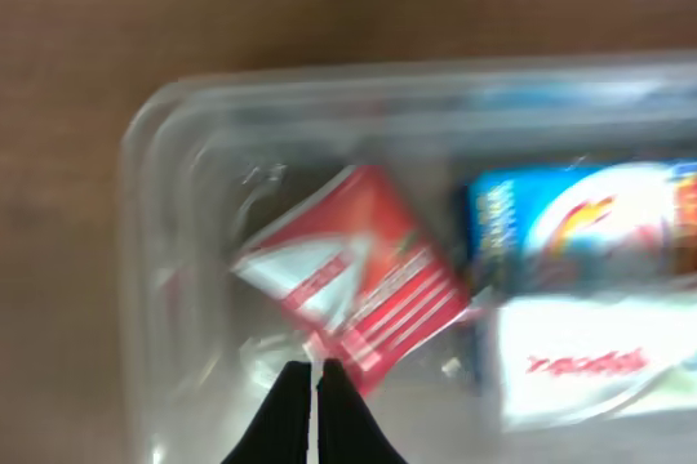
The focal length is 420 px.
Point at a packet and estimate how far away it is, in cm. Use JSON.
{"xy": [343, 259], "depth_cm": 16.5}
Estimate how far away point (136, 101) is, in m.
0.203
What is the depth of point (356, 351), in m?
0.164
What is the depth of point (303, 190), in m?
0.208
